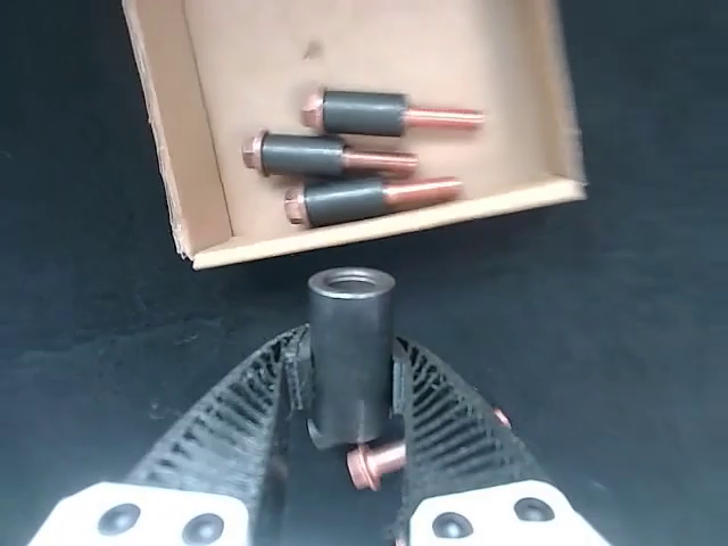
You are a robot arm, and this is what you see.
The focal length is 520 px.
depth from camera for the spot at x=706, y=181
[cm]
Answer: ~21.0 centimetres
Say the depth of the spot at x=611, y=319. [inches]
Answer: ~8.9 inches
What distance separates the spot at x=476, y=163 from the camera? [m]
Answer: ~0.223 metres
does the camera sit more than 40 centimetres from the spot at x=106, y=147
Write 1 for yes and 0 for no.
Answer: 0
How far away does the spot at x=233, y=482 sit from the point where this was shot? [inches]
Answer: ~3.3 inches
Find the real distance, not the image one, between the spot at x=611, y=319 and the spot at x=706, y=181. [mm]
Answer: ~67 millimetres
